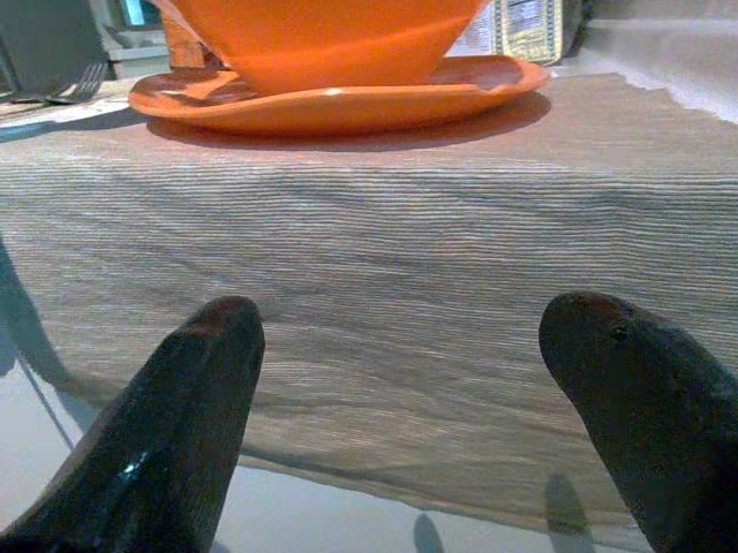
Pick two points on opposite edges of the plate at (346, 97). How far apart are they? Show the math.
Physical span ≈ 17.5 cm
Endpoints: (133, 108), (534, 89)
Apparent span = √((534 - 133)² + (108 - 89)²) = 401 px
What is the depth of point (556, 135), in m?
0.171
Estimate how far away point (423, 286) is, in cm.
16.7
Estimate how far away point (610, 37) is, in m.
0.439
